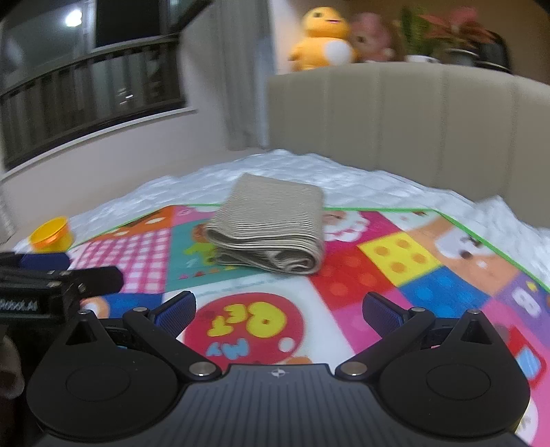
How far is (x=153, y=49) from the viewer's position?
47.47 inches

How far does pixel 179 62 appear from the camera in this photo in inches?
51.72

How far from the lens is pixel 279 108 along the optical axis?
0.904 meters

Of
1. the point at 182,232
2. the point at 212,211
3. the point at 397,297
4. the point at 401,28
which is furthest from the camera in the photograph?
the point at 401,28

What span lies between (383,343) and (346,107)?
2.480 ft

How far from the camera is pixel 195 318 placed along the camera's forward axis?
0.271 meters

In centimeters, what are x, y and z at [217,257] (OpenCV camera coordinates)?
(-8.8, 3.3, 35.9)

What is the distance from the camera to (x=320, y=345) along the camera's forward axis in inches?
9.16

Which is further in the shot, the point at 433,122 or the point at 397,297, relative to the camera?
the point at 433,122

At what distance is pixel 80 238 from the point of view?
0.483 m

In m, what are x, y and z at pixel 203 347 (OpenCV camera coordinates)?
(-0.076, 0.114, 0.235)

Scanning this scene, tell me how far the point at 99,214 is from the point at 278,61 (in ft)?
2.939

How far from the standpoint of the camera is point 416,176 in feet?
1.917

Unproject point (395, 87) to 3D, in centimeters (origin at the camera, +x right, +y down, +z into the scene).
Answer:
(30.1, -37.8, 53.9)

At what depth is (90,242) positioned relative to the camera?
0.423 metres

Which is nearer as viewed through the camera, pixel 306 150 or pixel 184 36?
pixel 306 150

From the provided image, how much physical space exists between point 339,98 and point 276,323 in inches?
26.88

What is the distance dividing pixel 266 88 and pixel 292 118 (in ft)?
0.663

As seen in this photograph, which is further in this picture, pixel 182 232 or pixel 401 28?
pixel 401 28

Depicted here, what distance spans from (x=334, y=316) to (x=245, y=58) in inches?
68.41

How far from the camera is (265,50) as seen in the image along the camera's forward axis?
4.412 feet

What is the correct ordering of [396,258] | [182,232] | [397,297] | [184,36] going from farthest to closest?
[184,36]
[182,232]
[396,258]
[397,297]

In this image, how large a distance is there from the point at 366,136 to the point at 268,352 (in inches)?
25.11
